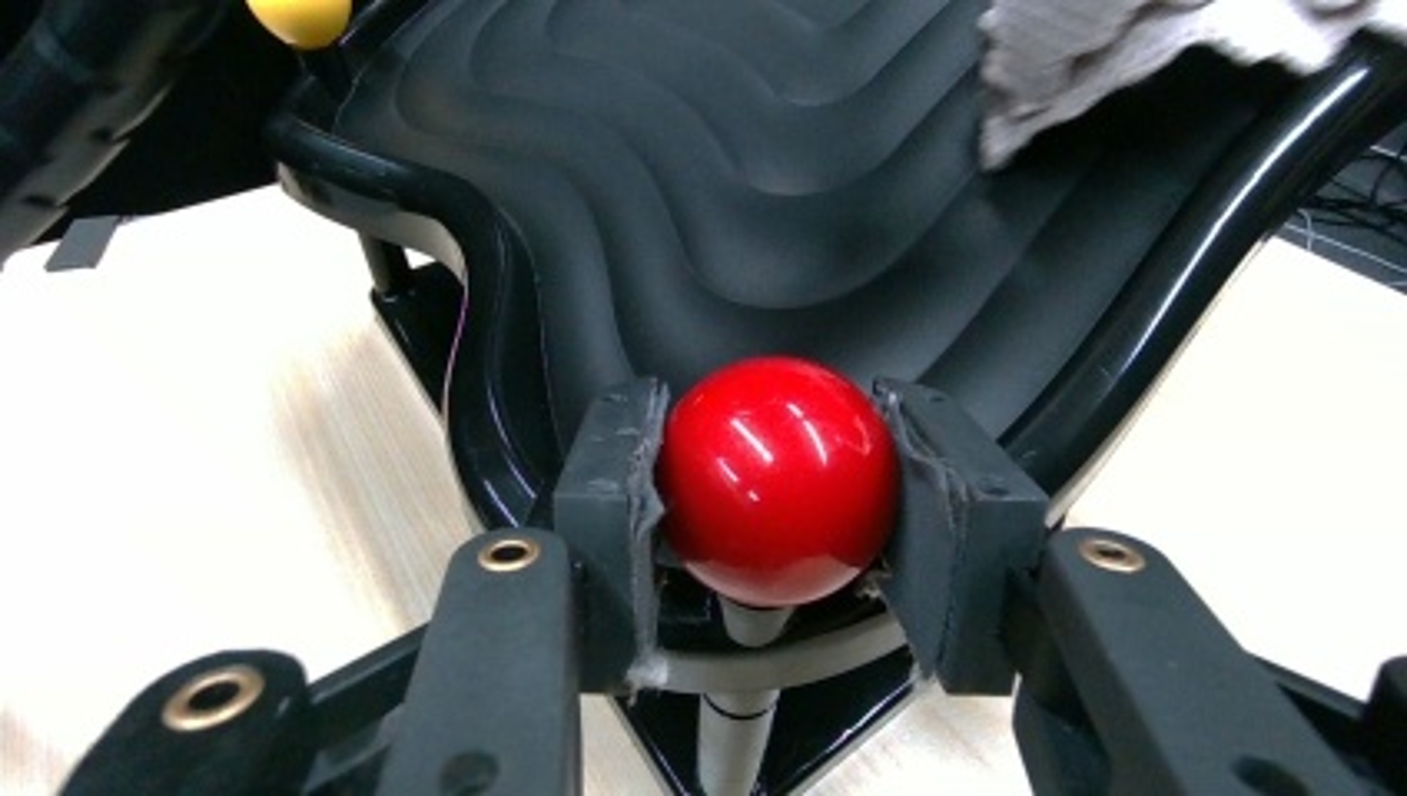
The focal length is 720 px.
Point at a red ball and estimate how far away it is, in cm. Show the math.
Location: (778, 462)
Opposite edges: (778, 359), (778, 605)
Apparent size = 605 − 359 = 246 px
True size ≈ 2.9 cm
Depth = focal length × true size / apparent size = 720 × 2.9 / 246 = 8.5 cm
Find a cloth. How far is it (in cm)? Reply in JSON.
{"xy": [1073, 48], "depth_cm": 13.0}
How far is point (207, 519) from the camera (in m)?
0.250
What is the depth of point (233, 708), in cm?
5.4
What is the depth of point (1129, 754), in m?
0.051
